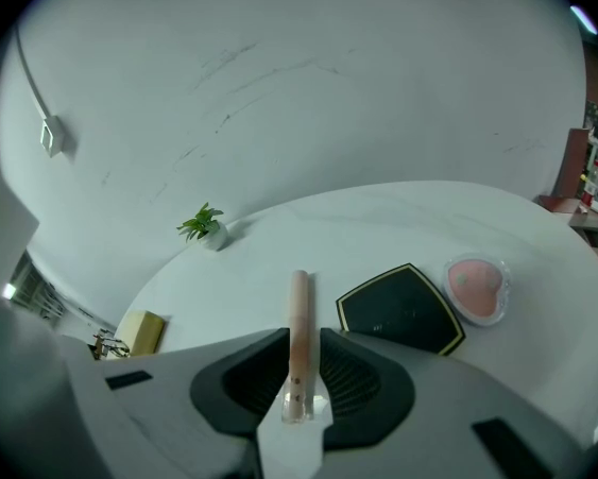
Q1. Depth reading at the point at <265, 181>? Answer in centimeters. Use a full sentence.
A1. Looking through the camera, the point at <265, 181> is about 30.3 centimeters away.

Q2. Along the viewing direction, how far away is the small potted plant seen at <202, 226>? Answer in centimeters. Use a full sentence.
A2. The z-distance from the camera to the small potted plant seen at <202, 226> is 26.4 centimeters.

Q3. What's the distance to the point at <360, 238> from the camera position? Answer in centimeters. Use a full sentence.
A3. The distance between the lens and the point at <360, 238> is 16.4 centimeters.

